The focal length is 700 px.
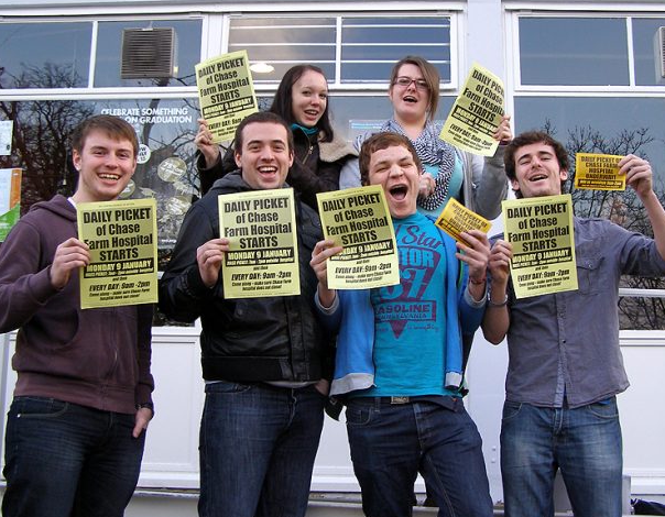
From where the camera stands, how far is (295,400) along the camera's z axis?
2414 mm

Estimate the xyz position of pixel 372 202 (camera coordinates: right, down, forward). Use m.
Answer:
(0.14, -0.19, 2.39)

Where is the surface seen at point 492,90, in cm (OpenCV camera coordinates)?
(66, -69, 289)

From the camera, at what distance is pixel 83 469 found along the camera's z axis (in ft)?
7.60

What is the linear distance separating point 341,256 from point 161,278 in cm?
67

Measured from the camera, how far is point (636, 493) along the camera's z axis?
13.6 feet

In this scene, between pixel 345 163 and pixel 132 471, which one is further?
pixel 345 163

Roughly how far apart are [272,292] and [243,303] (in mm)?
148

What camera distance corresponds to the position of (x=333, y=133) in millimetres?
3098

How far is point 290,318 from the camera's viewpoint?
246cm

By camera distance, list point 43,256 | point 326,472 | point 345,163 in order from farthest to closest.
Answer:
1. point 326,472
2. point 345,163
3. point 43,256

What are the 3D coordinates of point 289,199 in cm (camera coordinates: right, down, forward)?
(-15, -20, 242)

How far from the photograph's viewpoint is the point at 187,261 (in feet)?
8.13

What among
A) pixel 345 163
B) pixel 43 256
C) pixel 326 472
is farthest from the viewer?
pixel 326 472

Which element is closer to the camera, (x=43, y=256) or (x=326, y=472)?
(x=43, y=256)

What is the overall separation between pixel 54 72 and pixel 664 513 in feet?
15.2

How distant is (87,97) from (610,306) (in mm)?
3819

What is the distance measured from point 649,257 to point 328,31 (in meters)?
2.96

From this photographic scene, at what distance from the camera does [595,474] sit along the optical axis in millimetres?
2375

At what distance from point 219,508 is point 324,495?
6.57ft

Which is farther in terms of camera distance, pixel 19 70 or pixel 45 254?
pixel 19 70

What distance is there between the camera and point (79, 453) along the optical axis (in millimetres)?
2211

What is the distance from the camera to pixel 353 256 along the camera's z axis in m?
2.38
